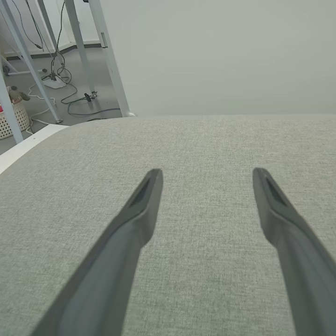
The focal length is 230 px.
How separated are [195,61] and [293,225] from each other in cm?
54.0

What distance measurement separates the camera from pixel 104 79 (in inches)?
71.52

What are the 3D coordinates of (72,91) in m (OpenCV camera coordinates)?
(-0.679, -0.552, 1.698)

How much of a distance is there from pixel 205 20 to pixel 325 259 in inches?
21.18

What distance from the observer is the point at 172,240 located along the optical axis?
18.6 centimetres

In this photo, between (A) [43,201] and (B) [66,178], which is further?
(B) [66,178]

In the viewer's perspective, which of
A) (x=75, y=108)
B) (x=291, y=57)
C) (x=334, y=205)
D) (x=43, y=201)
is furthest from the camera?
(x=75, y=108)

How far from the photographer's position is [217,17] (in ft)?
1.50

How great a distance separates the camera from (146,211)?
81 mm

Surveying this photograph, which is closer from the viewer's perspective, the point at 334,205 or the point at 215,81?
the point at 334,205

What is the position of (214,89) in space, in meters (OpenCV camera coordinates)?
(0.119, -0.201, 0.563)

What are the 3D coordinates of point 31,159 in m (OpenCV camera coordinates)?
(-0.192, -0.012, 0.346)

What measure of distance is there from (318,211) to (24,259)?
0.25 metres

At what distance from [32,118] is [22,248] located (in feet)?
4.51

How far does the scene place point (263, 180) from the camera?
0.298 ft

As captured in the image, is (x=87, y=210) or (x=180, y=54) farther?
(x=180, y=54)

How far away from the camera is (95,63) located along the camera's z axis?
2200 mm

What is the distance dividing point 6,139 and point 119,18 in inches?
41.23

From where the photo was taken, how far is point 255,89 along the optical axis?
0.53m

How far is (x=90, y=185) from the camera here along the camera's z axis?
0.861 ft

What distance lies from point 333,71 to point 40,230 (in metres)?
0.60

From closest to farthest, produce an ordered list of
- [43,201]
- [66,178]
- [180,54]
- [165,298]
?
[165,298]
[43,201]
[66,178]
[180,54]

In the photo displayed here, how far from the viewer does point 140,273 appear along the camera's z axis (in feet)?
0.56
